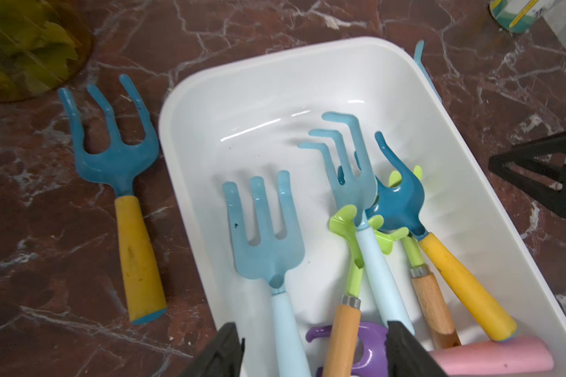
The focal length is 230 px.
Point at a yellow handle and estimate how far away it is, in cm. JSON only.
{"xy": [144, 291], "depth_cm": 18.2}
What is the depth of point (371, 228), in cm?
22.1
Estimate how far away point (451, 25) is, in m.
0.38
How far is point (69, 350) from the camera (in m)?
0.18
